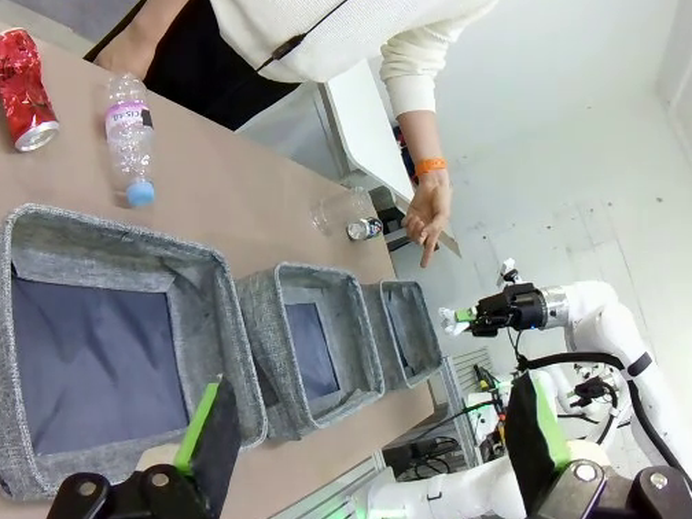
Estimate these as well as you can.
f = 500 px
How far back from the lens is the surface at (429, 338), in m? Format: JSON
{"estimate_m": 1.18}
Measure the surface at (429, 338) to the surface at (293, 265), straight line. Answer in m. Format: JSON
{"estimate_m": 0.61}
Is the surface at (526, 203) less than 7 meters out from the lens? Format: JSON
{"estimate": true}
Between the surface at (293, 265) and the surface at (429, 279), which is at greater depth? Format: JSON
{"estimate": "surface at (429, 279)"}
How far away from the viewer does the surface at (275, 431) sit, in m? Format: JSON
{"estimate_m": 0.62}
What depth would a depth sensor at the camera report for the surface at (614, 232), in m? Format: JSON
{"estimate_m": 3.39}
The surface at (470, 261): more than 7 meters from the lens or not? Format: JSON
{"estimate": false}
